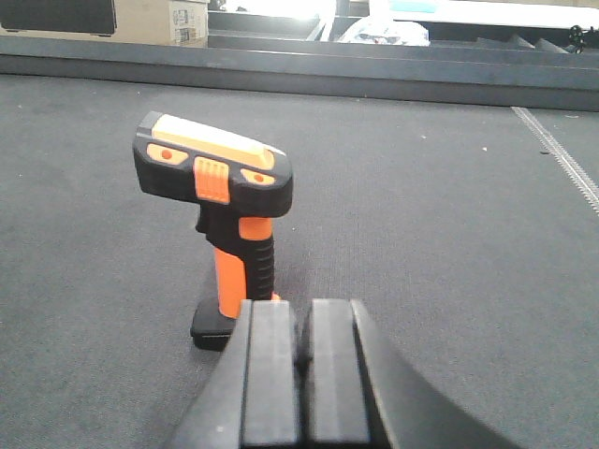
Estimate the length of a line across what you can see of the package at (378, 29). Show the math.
Real size ~ 26.9 cm
Edges: (348, 28), (427, 32)
Apparent size = sqrt((427 - 348)**2 + (32 - 28)**2) = 79 px
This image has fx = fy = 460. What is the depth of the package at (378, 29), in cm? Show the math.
Depth = focal length * real size / apparent size = 460 * 26.9 / 79 = 156.6 cm
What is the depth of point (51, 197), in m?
0.575
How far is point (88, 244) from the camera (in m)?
0.494
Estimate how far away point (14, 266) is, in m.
0.461
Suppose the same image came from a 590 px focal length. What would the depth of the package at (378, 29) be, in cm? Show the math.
Depth = focal length * real size / apparent size = 590 * 26.9 / 79 = 200.9 cm
